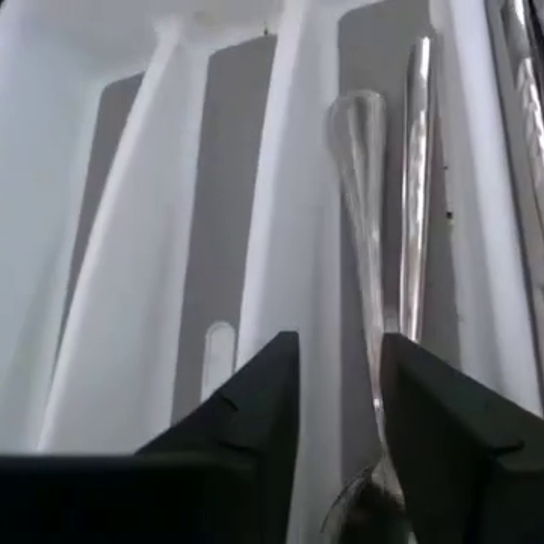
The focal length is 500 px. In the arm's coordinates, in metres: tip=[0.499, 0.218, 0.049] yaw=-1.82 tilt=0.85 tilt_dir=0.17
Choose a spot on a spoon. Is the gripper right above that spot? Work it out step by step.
Spoon: at (363, 272)
Where the gripper would land: (385, 383)
Gap right in the picture ≈ -0.003 m
Gap up in the picture ≈ 0.031 m
Picture right, in the arm's axes = (cos(yaw), sin(yaw)) = (cos(-1.82), sin(-1.82)) = (-0.247, -0.969)
Picture up, in the arm's axes = (-sin(yaw), cos(yaw)) = (0.969, -0.247)
Move = gap right * picture right + gap up * picture up = -0.003 * (-0.247, -0.969) + 0.031 * (0.969, -0.247) = (0.031, -0.005) m
Target = tip + move = (0.499, 0.218) + (0.031, -0.005) = (0.530, 0.213) m
Length of the move = sqrt(0.031^2 + (-0.005)^2) = 0.031 m
Lined up (within 0.02 m)? 0.031 >= 0.02, so no
